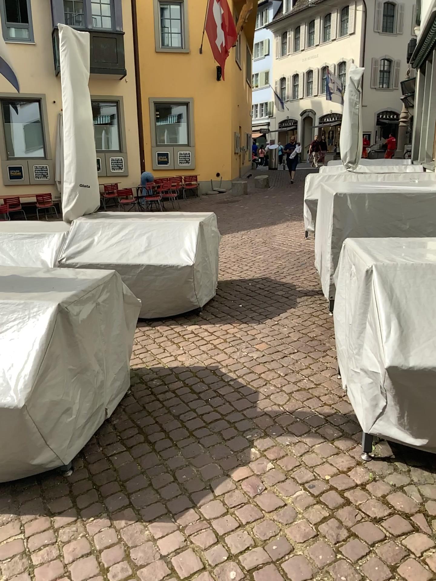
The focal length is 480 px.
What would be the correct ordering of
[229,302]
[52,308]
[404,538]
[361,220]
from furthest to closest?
[229,302] → [361,220] → [52,308] → [404,538]

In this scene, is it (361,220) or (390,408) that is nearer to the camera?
(390,408)

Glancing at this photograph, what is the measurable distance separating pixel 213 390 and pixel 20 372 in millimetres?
1369

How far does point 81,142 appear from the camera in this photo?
178 inches

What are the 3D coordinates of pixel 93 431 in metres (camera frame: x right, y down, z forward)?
(-0.66, 0.78, 2.57)

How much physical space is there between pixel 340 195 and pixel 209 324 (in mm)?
1572

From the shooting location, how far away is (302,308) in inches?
173

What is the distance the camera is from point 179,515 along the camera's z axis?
2.03 m

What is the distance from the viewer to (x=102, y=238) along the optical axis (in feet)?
14.6

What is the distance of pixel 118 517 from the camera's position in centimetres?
207

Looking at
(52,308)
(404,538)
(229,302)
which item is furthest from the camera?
(229,302)

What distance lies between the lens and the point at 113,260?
14.2 ft

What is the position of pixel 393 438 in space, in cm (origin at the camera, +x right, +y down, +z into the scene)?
(78, 68, 215)

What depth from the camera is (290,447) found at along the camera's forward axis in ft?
7.89

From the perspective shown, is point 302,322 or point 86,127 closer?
point 302,322

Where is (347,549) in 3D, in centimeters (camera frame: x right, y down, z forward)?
(48, 98, 178)

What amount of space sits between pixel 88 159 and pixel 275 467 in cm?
343

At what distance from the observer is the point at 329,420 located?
2.61m

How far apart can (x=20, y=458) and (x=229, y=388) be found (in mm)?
1334

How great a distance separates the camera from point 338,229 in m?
4.03

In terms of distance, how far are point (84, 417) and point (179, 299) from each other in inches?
78.2

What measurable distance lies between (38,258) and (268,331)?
2215 millimetres

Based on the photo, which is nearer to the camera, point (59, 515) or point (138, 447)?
point (59, 515)
